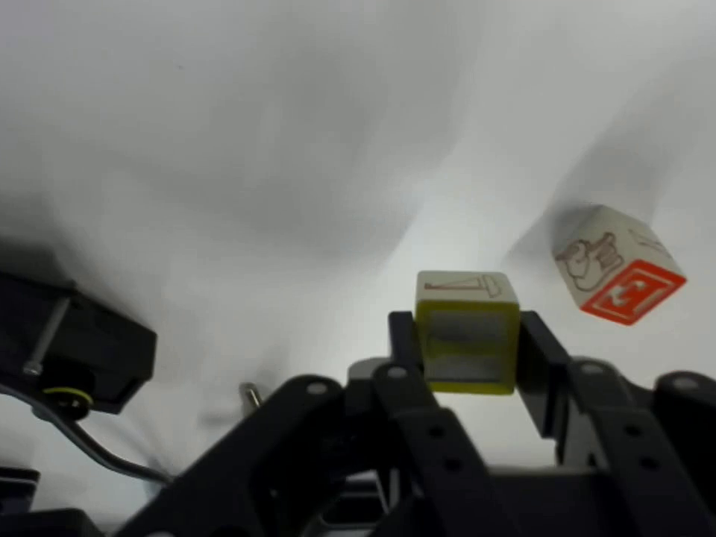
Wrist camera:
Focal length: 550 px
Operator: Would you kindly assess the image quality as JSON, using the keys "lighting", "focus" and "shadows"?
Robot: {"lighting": "bright on the pale surface, with the black parts very dark", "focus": "somewhat soft overall", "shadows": "soft, diffuse shadows on the surface"}
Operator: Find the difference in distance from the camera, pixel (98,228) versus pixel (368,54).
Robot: 0.035 m
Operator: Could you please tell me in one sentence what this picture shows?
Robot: A black robotic gripper holds a block with a yellow-framed face above a pale surface, with a second block bearing a red-framed face to its right.
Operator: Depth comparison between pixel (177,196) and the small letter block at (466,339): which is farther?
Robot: pixel (177,196)
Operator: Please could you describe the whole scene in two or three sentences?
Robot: A black gripper reaches in from the bottom of the view and holds a pale block with a yellow-framed side between its fingers. To the right, another block rests on the whitish surface, showing a hand-like drawing and a red-framed face. On the left there is a black, boxy object with a dark cable running near it.
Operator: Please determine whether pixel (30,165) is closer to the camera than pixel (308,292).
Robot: yep
